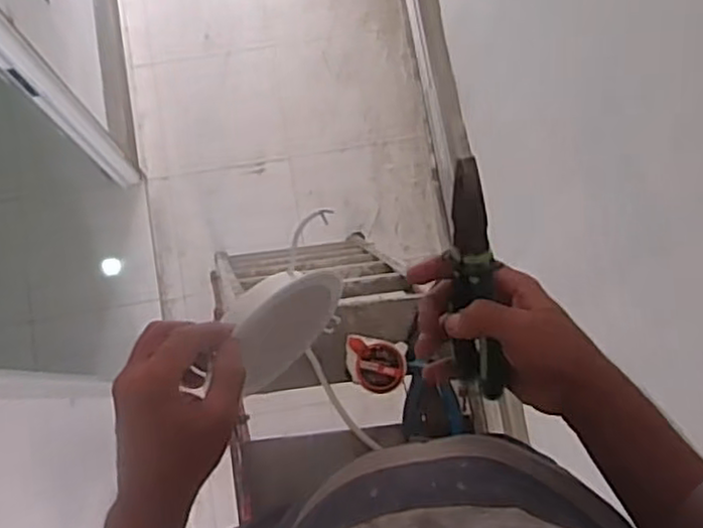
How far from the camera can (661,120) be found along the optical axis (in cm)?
123.8

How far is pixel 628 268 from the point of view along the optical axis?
138.5 cm

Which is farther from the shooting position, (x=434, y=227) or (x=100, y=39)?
(x=434, y=227)

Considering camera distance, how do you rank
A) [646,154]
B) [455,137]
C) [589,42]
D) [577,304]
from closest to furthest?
[646,154] → [589,42] → [577,304] → [455,137]

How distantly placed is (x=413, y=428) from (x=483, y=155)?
4.861ft

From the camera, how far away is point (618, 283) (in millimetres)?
1425

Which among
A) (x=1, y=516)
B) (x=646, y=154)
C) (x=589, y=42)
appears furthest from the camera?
(x=589, y=42)

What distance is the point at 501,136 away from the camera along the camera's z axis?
2.069 meters

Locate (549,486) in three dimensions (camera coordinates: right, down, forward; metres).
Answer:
(0.126, 0.142, 0.451)

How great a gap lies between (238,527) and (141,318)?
6.369ft

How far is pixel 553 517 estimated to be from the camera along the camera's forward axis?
0.393 m

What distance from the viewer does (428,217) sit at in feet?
8.943

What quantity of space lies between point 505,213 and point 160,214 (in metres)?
1.368

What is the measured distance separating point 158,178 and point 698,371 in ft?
6.876

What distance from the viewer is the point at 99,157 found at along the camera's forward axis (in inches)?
97.07

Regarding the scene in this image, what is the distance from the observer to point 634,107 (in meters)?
1.305

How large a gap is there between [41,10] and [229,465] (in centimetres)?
154.6

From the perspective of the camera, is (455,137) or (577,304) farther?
(455,137)

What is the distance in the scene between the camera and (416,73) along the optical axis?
2797 millimetres

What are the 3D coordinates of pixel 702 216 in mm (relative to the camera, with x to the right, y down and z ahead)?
(569, -78, 1145)

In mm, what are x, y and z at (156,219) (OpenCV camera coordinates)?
(-756, -174, 2740)

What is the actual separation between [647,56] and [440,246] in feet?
4.612
